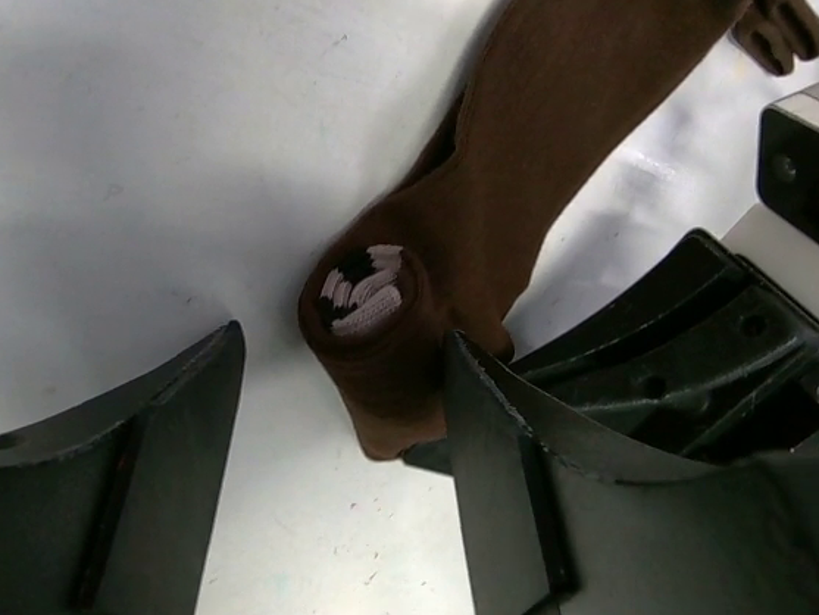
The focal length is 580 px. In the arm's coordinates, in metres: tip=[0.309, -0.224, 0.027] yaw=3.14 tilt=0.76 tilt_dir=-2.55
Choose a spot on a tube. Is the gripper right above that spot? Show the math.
Tube: at (372, 342)
Going straight down, the gripper lands at: (335, 336)
Offset right in the image ≈ 0.008 m
Offset up in the image ≈ -0.001 m
Image right, in the arm's axes = (cos(yaw), sin(yaw)) = (cos(3.14), sin(3.14)) = (-1.000, 0.002)
Image up, in the arm's axes = (-sin(yaw), cos(yaw)) = (-0.002, -1.000)
Move = offset right × image right + offset up × image up = 0.008 × (-1.000, 0.002) + (-0.001) × (-0.002, -1.000) = (-0.008, 0.001) m
Target = tip + move = (0.309, -0.224) + (-0.008, 0.001) = (0.301, -0.223) m
Distance to move = √((-0.008)² + 0.001²) = 0.008 m
Lined up (within 0.02 m)? 0.008 < 0.02, so yes
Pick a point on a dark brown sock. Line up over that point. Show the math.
Dark brown sock: at (585, 91)
Going straight down, the gripper lands at: (335, 336)
Offset right in the image ≈ 0.106 m
Offset up in the image ≈ 0.050 m
Image right, in the arm's axes = (cos(yaw), sin(yaw)) = (cos(3.14), sin(3.14)) = (-1.000, 0.002)
Image up, in the arm's axes = (-sin(yaw), cos(yaw)) = (-0.002, -1.000)
Move = offset right × image right + offset up × image up = 0.106 × (-1.000, 0.002) + 0.050 × (-0.002, -1.000) = (-0.106, -0.050) m
Target = tip + move = (0.309, -0.224) + (-0.106, -0.050) = (0.203, -0.274) m
Distance to move = √((-0.106)² + (-0.050)²) = 0.117 m
Already lined up (within 0.02 m)? 0.117 ≥ 0.02, so no
